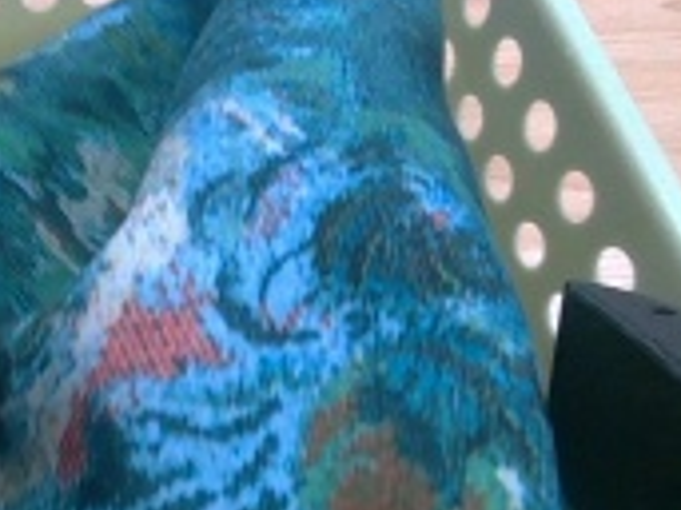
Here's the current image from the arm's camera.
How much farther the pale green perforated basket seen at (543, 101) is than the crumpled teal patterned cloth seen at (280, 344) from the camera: 7.9 centimetres.
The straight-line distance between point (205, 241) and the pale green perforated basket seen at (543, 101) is 9.3 centimetres.
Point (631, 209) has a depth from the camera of 14.4 centimetres.
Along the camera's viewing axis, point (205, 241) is 8.4 centimetres out.
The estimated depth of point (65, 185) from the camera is 14.6 centimetres.
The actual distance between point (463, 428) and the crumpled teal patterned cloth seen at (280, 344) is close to 1.8 centimetres.
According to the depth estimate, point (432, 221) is 9.0 centimetres from the camera.
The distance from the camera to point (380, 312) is 8.4 centimetres.
